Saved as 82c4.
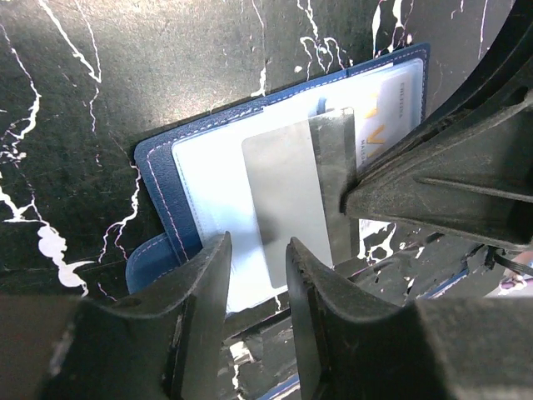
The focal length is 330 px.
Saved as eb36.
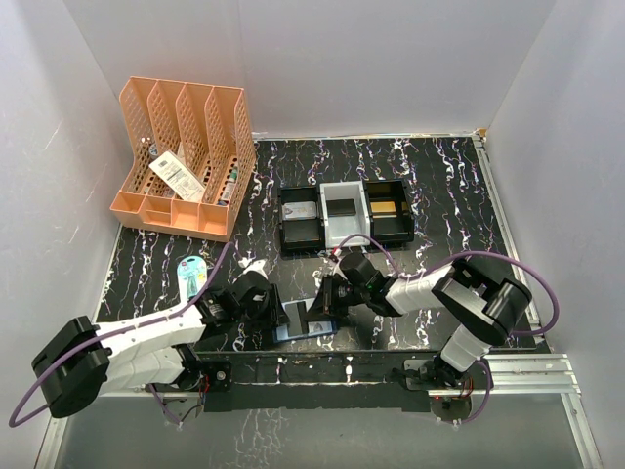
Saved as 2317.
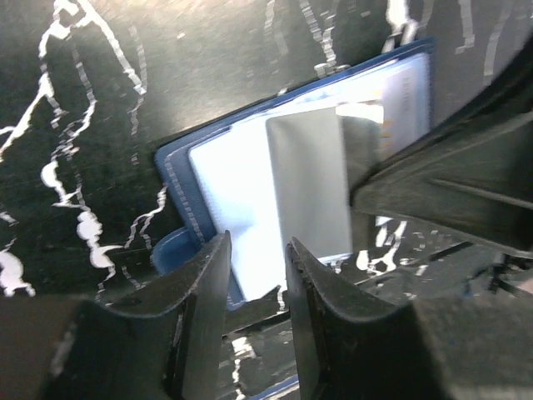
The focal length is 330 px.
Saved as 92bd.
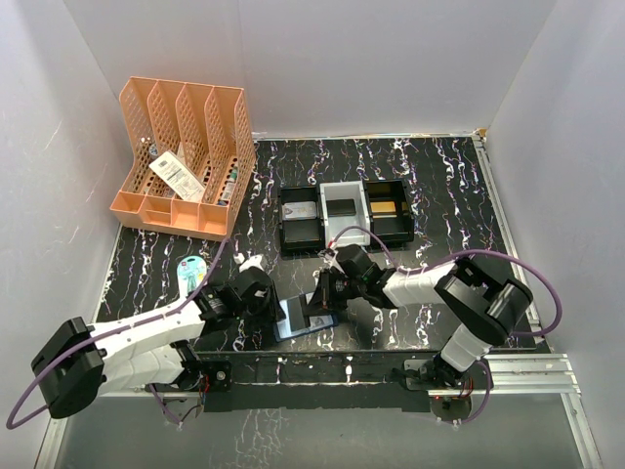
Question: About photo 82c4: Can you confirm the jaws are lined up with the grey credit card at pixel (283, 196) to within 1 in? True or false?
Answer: true

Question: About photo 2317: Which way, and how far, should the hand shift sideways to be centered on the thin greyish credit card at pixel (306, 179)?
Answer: 1.0 in right

